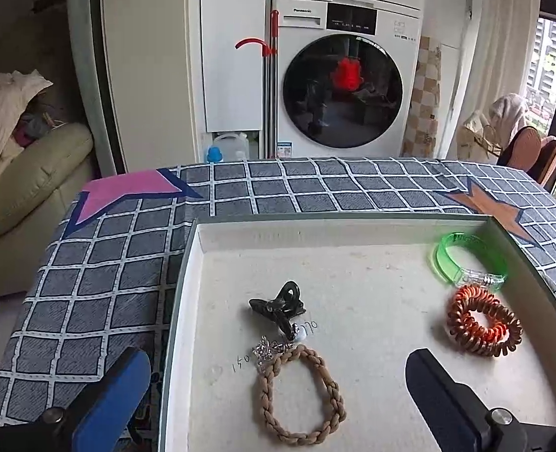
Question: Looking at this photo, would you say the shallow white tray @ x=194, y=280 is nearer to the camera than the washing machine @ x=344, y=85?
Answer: yes

